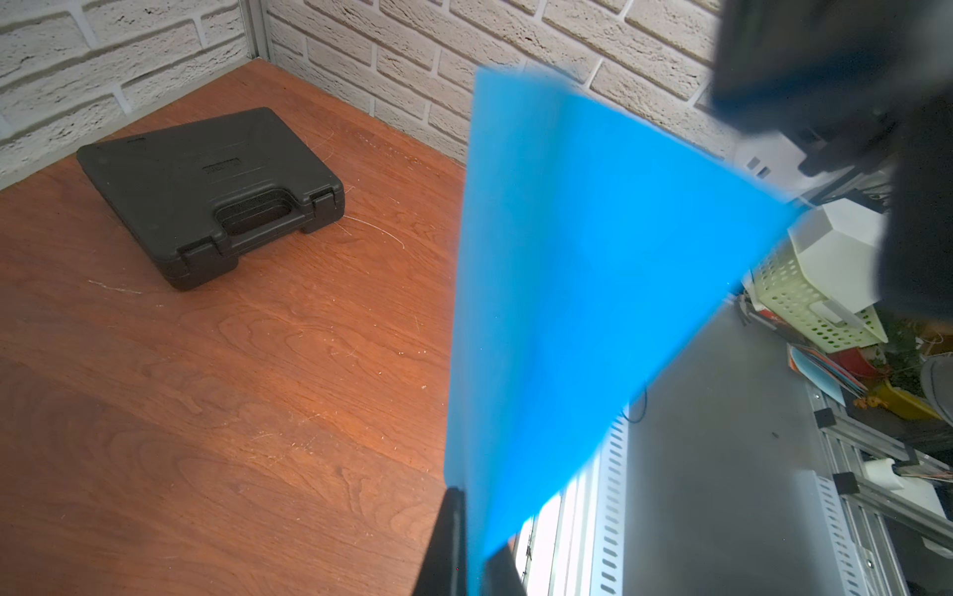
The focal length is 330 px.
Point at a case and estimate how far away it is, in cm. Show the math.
Location: (206, 190)
Edge pixels: (187, 123), (247, 253)
Size in the image = √((247 - 187)² + (253 - 123)²) = 143 px
Actual size ≈ 19.0 cm
Depth = focal length × actual size / size in the image = 330 × 19.0 / 143 = 43.8 cm
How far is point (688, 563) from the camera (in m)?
0.420
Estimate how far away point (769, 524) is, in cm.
48.3
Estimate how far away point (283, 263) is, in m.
0.447
